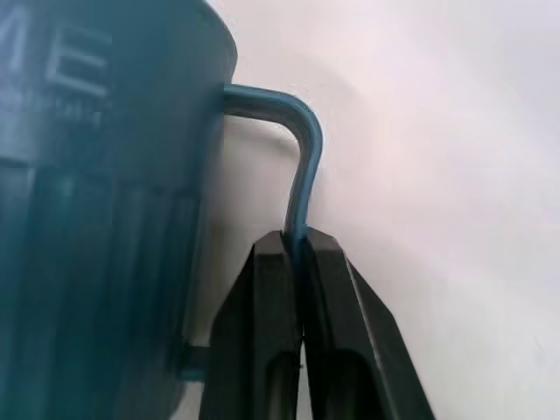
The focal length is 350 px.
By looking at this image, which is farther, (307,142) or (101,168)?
(307,142)

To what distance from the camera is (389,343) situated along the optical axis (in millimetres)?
60

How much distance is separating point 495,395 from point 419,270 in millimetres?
44

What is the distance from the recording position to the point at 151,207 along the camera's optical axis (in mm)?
67

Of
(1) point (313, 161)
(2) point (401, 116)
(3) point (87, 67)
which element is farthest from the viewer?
(2) point (401, 116)

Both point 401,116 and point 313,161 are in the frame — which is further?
point 401,116

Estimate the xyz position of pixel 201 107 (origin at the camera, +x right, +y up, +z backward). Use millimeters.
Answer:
(-16, 23, -77)

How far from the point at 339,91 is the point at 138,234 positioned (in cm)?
8.8

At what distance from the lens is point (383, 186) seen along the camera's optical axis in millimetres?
117

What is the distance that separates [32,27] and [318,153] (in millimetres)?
60

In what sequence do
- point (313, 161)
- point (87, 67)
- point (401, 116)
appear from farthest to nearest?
point (401, 116) > point (313, 161) > point (87, 67)

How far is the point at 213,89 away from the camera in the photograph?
0.080m

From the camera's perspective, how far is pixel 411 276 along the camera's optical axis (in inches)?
4.44

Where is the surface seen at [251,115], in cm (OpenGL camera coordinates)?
(-0.6, 2.5, -9.1)

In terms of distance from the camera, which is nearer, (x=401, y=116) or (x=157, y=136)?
(x=157, y=136)

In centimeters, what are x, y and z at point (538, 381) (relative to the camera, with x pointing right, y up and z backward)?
(8.1, -5.3, -10.4)

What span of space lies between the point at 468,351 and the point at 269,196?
0.266 feet

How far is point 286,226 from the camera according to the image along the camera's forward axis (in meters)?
0.089

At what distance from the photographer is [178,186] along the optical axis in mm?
72

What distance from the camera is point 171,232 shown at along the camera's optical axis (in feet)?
0.233

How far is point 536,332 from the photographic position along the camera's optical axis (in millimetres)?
106

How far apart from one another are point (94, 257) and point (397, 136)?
0.327 ft

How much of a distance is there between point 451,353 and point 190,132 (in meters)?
0.104
